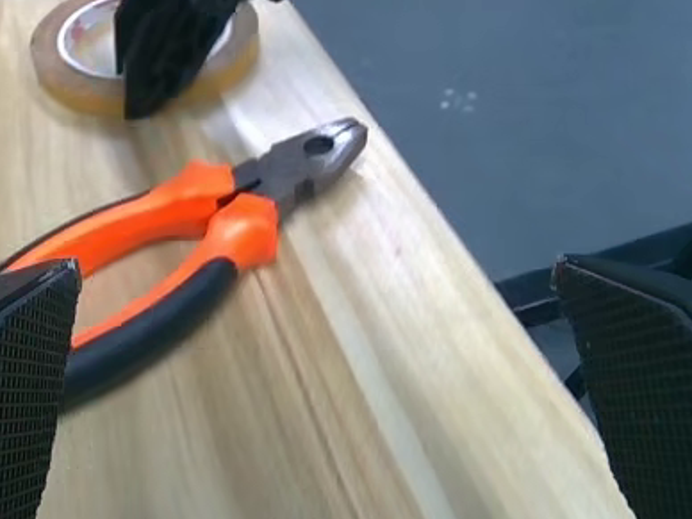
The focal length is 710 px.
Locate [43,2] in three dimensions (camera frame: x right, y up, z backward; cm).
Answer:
(-16.2, 13.8, -35.4)

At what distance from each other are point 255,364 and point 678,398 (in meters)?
0.143

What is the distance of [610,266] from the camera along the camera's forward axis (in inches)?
3.89

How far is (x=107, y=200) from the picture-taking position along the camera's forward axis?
0.835 feet

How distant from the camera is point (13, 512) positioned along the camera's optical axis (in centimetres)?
7.4

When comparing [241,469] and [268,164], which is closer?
[241,469]

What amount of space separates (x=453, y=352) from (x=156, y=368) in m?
0.088

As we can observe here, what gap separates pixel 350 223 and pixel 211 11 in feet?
0.296

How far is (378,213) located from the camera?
25.2 centimetres

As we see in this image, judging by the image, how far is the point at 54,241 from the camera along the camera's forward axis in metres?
0.218

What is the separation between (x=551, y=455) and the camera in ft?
0.636

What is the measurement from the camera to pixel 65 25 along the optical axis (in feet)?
1.088

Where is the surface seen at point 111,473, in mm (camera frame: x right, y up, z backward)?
(-62, -57, -184)

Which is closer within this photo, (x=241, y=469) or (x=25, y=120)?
(x=241, y=469)

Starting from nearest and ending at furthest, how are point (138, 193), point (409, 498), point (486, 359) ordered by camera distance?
1. point (409, 498)
2. point (486, 359)
3. point (138, 193)

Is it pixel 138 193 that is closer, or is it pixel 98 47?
pixel 138 193

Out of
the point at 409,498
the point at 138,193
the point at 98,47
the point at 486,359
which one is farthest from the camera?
the point at 98,47

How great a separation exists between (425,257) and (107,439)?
0.115m

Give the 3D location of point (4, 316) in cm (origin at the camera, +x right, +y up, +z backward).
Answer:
(-3.7, -0.6, -7.3)

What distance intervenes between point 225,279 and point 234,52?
0.136m

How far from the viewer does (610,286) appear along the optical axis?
0.095 metres

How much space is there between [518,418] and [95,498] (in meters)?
0.115

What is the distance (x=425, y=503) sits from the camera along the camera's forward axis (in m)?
0.184
